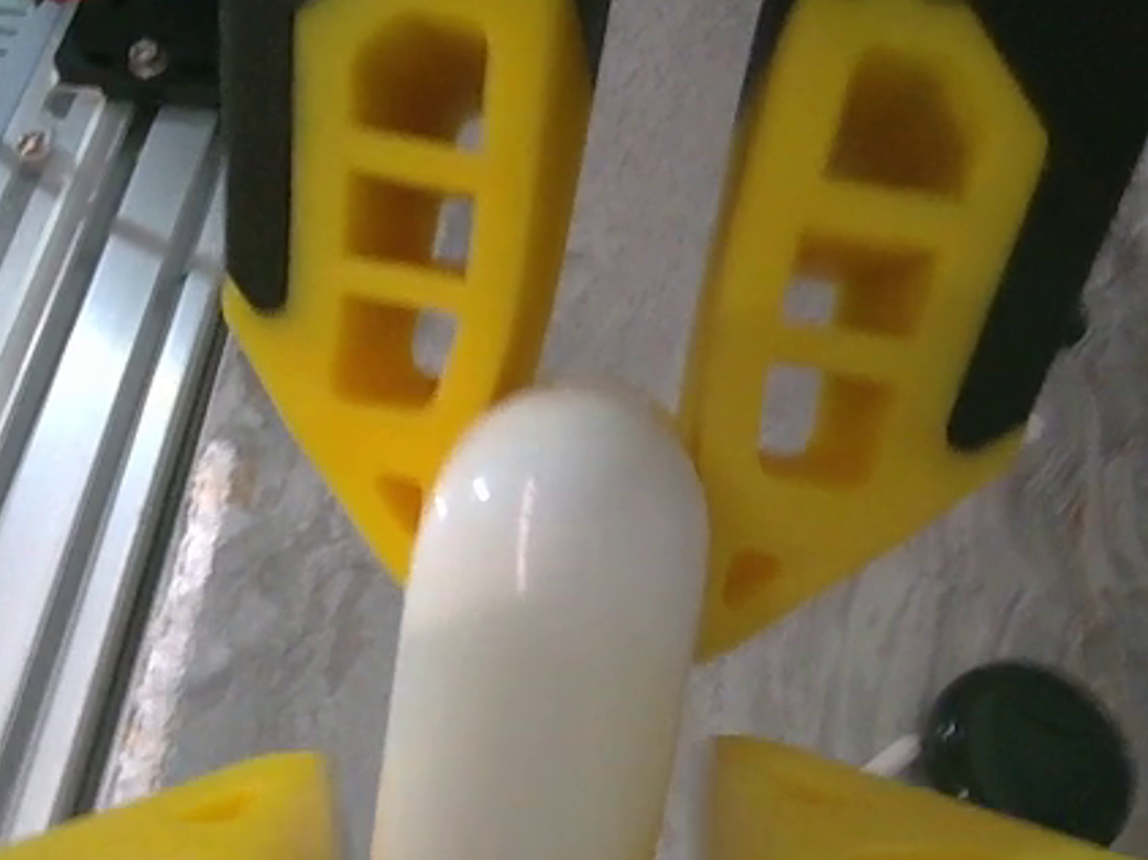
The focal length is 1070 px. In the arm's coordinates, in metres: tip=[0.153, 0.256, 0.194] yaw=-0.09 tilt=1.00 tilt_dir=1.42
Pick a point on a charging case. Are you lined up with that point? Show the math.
Charging case: pixel (545, 698)
Where the gripper would land if lowered vertically: (517, 797)
Error right in the picture: about 0.001 m
Error up in the picture: about 0.003 m
Picture right, in the arm's axes = (cos(yaw), sin(yaw)) = (cos(-0.09), sin(-0.09)) = (0.996, -0.090)
Picture up, in the arm's axes = (-sin(yaw), cos(yaw)) = (0.090, 0.996)
Move = error right * picture right + error up * picture up = 0.001 * (0.996, -0.090) + 0.003 * (0.090, 0.996) = (0.001, 0.003) m
New position = tip + move = (0.153, 0.256) + (0.001, 0.003) = (0.154, 0.259) m
Distance to move = sqrt(0.001^2 + 0.003^2) = 0.003 m
Lined up (within 0.02 m)? 0.003 < 0.02, so yes
